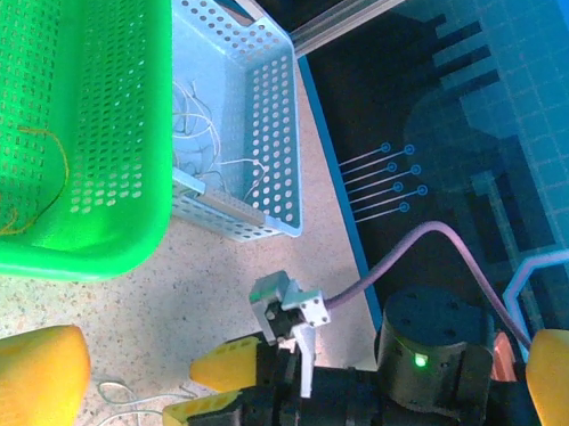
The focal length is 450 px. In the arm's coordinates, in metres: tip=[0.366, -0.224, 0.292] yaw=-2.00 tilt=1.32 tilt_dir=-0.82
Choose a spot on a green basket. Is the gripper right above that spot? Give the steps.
Green basket: pixel (106, 88)
Where the gripper would land: left of the image
Error right in the image: about 0.029 m
Error up in the image: about 0.255 m
Image right, in the arm's axes = (cos(yaw), sin(yaw)) = (cos(-2.00), sin(-2.00)) = (-0.416, -0.909)
Image up, in the arm's axes = (-sin(yaw), cos(yaw)) = (0.909, -0.416)
Move = error right * image right + error up * image up = 0.029 * (-0.416, -0.909) + 0.255 * (0.909, -0.416) = (0.220, -0.132) m
Target = tip + move = (0.366, -0.224) + (0.220, -0.132) = (0.586, -0.356) m
Length of the move = sqrt(0.220^2 + (-0.132)^2) = 0.257 m
Lined up (within 0.02 m)? 0.257 >= 0.02, so no
